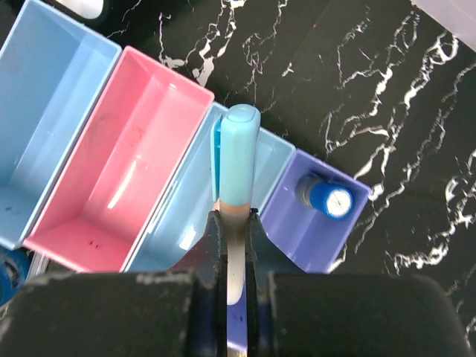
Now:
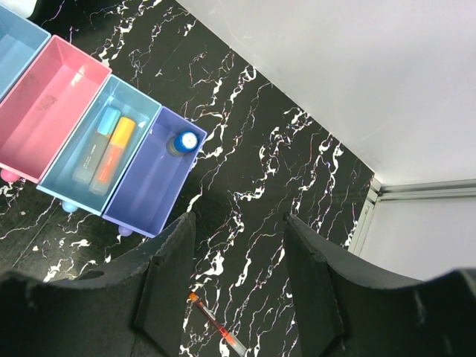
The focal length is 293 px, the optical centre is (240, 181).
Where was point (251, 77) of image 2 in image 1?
[448, 56]
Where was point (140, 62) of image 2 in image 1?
[259, 56]
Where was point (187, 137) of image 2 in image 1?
[336, 198]
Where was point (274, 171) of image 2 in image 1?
[468, 220]
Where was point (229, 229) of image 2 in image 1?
hidden
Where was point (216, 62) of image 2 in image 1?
[386, 35]
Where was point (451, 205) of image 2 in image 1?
out of view
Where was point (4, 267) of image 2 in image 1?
hidden
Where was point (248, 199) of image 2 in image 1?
[418, 266]
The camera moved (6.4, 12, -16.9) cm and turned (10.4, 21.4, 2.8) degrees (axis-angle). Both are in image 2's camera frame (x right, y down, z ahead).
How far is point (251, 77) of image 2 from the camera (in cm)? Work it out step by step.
Match in image 1: (448, 56)
Lens distortion: small
With the camera's turn undone = (448, 56) rotated by (-10.4, -21.4, -2.8) degrees = (303, 124)
Parallax in x = 303 - 251 = 52 px
Pixels from centre = 303 - 240 = 63 px
Depth = (focal length · move right - pixels from centre · move ahead) / parallax = (293 · 6.4 - 63 · (-16.9)) / 52 = (1875.2 - (-1064.7)) / 52 = 2939.9 / 52 = 56.5 cm
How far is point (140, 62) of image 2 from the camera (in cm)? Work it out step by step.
Match in image 1: (259, 56)
Lens distortion: small
With the camera's turn undone = (259, 56) rotated by (-10.4, -21.4, -2.8) degrees = (144, 113)
Parallax in y = 113 - 62 = 51 px
Pixels from centre = 113 - 181 = -68 px
Depth = (focal length · move down - pixels from centre · move ahead) / parallax = (293 · 12 - (-68) · (-16.9)) / 51 = (3516 - 1149.2) / 51 = 2366.8 / 51 = 46.4 cm
